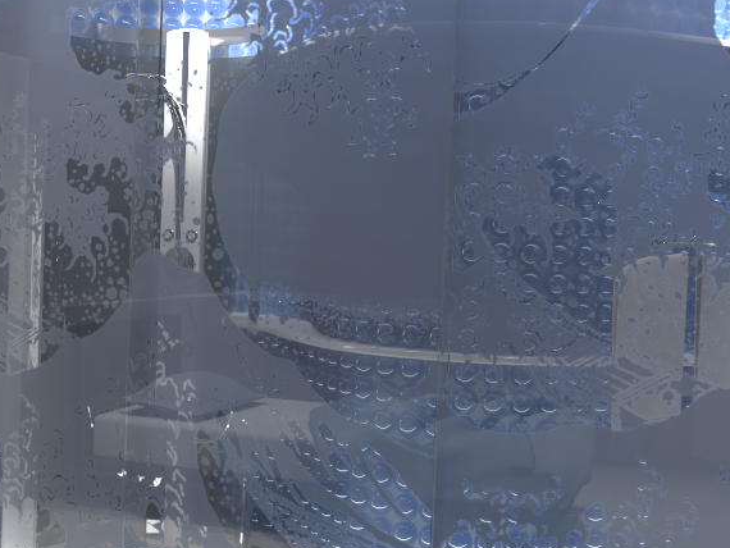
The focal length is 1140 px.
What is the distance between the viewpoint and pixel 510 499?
340 centimetres

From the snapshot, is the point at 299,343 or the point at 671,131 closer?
the point at 671,131

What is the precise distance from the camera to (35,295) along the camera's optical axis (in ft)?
12.8

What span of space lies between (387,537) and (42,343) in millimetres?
1370

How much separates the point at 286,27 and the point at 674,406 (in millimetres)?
1652

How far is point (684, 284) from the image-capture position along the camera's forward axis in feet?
10.6

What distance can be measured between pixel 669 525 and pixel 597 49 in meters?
1.38

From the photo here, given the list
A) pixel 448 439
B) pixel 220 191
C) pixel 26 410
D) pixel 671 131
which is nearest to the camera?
pixel 671 131

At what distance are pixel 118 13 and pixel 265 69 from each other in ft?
1.92

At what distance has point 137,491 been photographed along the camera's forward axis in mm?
3786

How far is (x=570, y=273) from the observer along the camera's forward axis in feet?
10.9

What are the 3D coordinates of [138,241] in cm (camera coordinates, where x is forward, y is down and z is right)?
(376, -11, -75)

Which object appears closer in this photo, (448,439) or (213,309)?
(448,439)

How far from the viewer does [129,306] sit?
3776 millimetres

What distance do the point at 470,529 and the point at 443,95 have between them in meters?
1.32

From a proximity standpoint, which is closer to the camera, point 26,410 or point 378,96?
point 378,96

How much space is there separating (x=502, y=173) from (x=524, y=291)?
36 cm

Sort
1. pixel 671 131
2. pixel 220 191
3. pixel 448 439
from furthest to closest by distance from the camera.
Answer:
pixel 220 191 > pixel 448 439 > pixel 671 131

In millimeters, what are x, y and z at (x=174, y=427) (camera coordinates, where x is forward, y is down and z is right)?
(3740, 506, -629)

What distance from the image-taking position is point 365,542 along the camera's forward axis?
11.7 ft

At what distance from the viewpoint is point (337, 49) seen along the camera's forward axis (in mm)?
3545

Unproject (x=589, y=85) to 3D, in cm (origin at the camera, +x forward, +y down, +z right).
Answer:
(330, -55, 65)

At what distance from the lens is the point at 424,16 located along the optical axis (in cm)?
346
